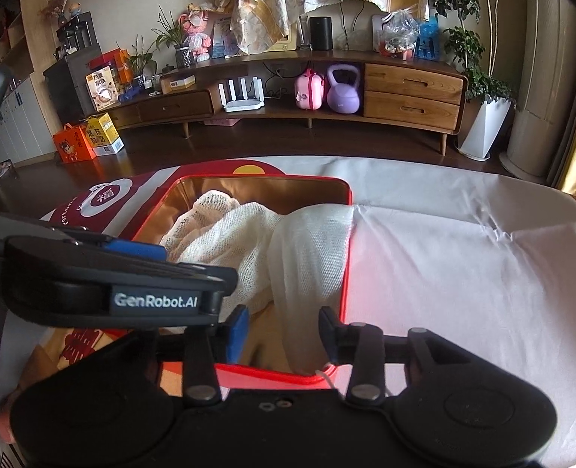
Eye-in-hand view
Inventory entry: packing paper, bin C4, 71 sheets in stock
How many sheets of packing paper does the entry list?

71 sheets

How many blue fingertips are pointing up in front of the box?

There are two blue fingertips.

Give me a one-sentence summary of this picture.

A black robot gripper reaches toward an open box with crumpled white material inside on a covered table, with a living room behind it.

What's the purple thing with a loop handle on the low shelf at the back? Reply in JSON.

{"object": "kettlebell"}

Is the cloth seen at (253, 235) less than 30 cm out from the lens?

Yes

